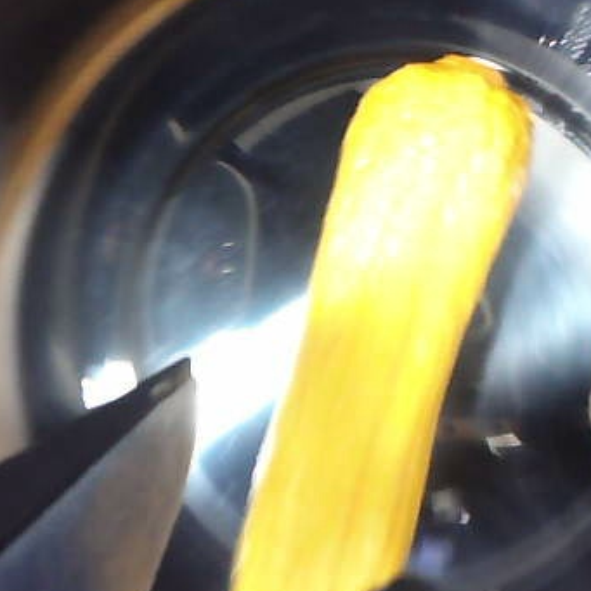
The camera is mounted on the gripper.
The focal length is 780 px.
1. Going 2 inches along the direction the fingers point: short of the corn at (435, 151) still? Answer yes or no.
No.
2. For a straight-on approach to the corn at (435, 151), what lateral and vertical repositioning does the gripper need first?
Right: 0.3 inches / up: 1.3 inches.
